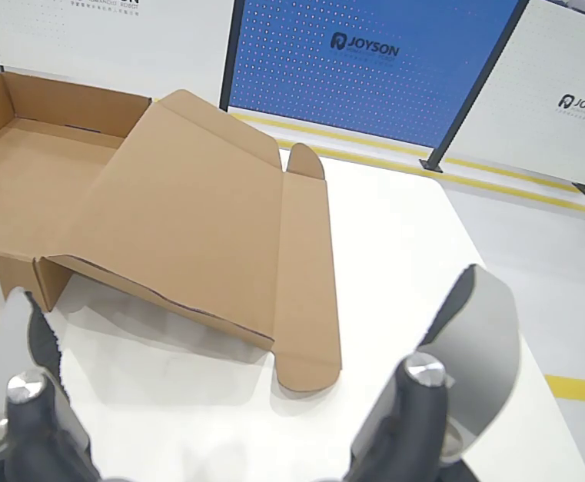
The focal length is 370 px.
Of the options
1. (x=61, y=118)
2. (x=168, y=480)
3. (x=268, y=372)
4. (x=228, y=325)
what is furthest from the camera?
(x=61, y=118)

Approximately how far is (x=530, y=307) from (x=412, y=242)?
1.539 metres

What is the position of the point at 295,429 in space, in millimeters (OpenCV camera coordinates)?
(4, 146, 277)

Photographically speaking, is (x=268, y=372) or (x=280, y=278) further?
(x=280, y=278)

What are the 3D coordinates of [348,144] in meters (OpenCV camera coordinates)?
(0.358, -0.614, 2.527)

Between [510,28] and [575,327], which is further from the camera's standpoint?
[510,28]

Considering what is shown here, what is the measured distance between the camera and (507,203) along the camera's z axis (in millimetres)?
2440

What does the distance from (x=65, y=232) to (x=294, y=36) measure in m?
2.187

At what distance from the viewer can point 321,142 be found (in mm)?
2442

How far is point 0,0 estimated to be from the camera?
6.092 feet

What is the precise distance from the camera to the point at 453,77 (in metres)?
2.308

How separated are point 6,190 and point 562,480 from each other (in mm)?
607

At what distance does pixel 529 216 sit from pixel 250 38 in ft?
6.294

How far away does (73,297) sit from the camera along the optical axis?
302 millimetres

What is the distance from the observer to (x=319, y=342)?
33.9 cm

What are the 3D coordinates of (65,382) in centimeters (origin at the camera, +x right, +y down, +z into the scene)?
(-17.1, 10.8, 24.7)

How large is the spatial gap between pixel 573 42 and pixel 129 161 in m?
2.627

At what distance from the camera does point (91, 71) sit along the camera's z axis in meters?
2.156

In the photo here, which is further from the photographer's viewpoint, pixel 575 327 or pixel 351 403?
pixel 575 327

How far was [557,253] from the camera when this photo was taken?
2149 mm

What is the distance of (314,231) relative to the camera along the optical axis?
0.459m

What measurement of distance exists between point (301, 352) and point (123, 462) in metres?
0.168

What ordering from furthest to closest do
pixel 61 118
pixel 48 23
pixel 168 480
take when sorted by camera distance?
pixel 48 23 → pixel 61 118 → pixel 168 480
